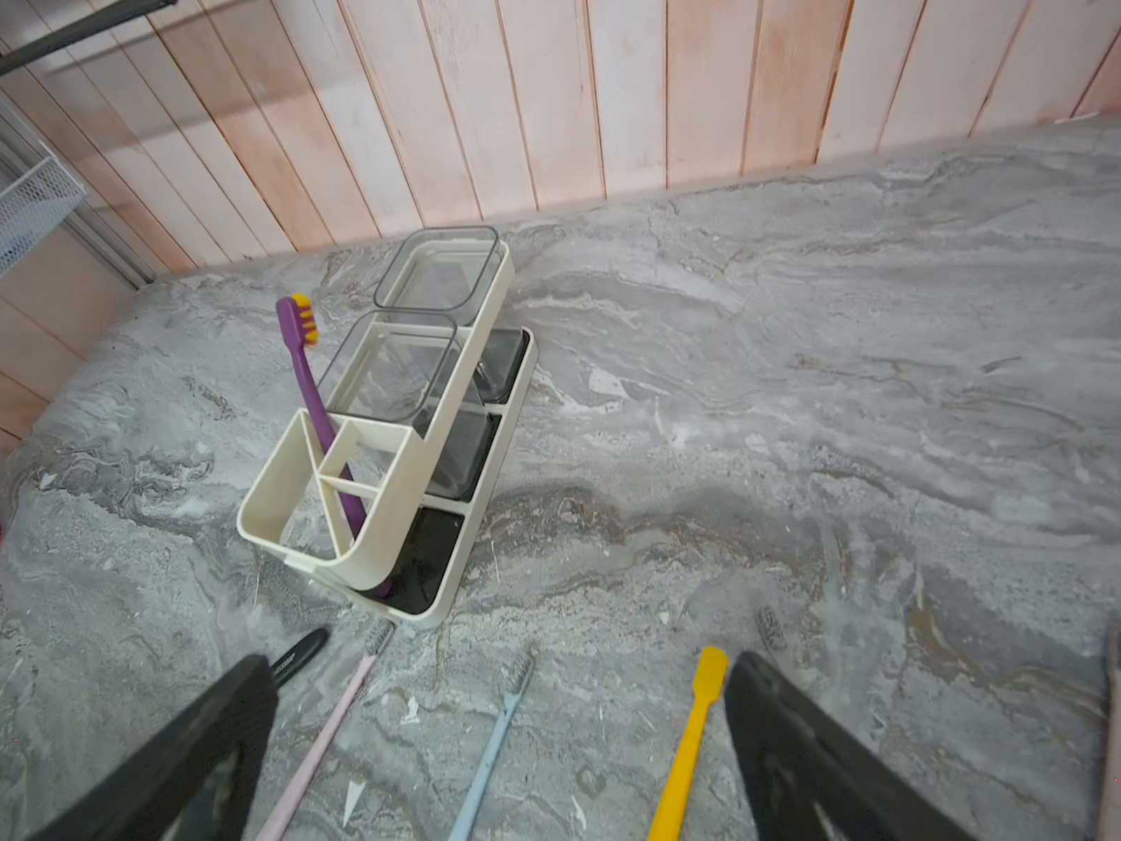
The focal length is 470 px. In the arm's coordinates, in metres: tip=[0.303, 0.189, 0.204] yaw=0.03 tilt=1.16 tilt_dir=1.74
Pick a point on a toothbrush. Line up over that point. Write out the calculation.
Toothbrush: at (518, 675)
Spot straight below the gripper: (619, 765)
Offset right in the picture ≈ -0.050 m
Offset up in the picture ≈ 0.039 m
Picture right, in the arm's axes = (cos(yaw), sin(yaw)) = (cos(0.03), sin(0.03)) = (1.000, 0.030)
Picture up, in the arm's axes = (-sin(yaw), cos(yaw)) = (-0.030, 1.000)
Move = offset right × picture right + offset up × picture up = -0.050 × (1.000, 0.030) + 0.039 × (-0.030, 1.000) = (-0.051, 0.037) m
Goal = tip + move = (0.303, 0.189) + (-0.051, 0.037) = (0.252, 0.226) m
Distance to move = √((-0.051)² + 0.037²) = 0.063 m
Already lined up (within 0.02 m)? 0.063 ≥ 0.02, so no
